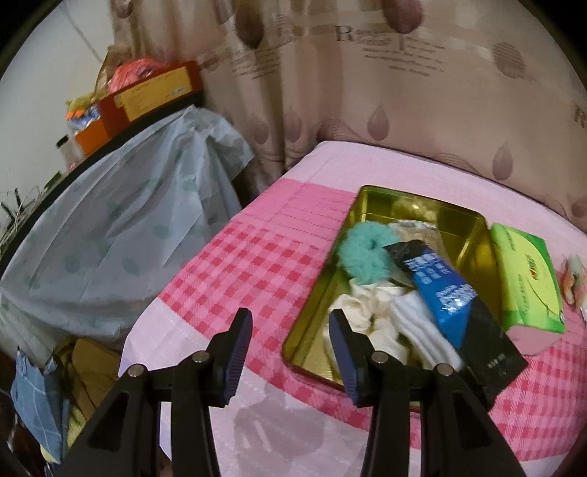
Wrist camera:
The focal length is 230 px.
Tell me how much more distant the gold metal tin at column 370, row 198 is than the blue-black packet at column 447, row 294. (in cm)
about 14 cm

What depth does the camera see the teal scrunchie at column 361, row 250 at in cm?
about 22 cm

Is the covered shelf at column 110, row 228 or pixel column 299, row 331 the nearer one?
pixel column 299, row 331

How far does the camera sit from pixel column 116, row 287 in cm?
about 52 cm

depth of pixel column 164, row 284
(in cm)
about 64 cm

